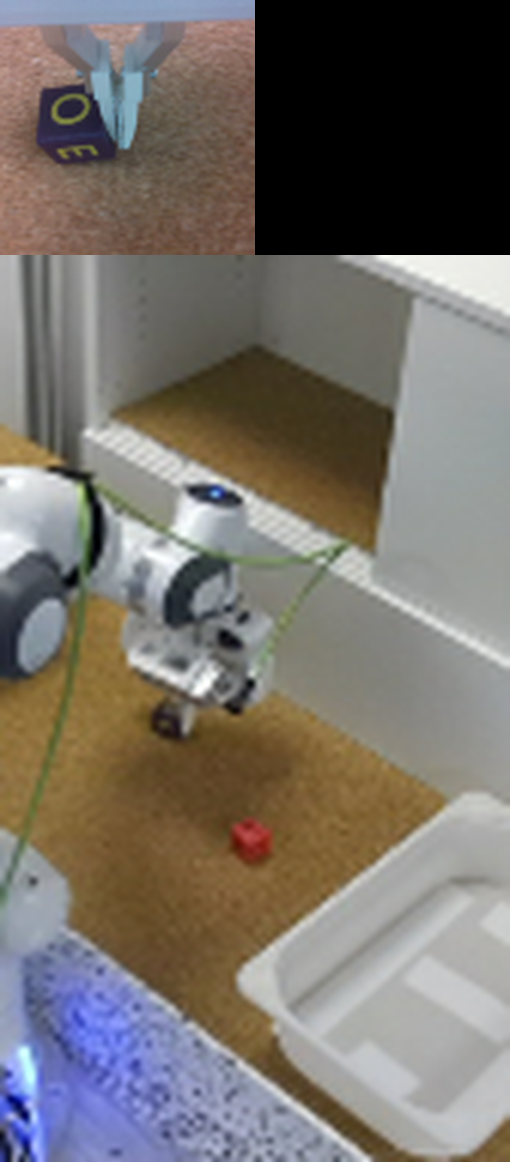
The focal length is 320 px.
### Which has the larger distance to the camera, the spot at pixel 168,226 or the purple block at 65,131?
the purple block at 65,131

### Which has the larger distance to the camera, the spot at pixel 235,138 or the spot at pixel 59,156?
the spot at pixel 59,156

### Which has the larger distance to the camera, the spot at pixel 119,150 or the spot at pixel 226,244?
the spot at pixel 119,150

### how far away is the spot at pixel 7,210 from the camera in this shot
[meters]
0.180 m

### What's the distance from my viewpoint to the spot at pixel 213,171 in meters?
0.185 m

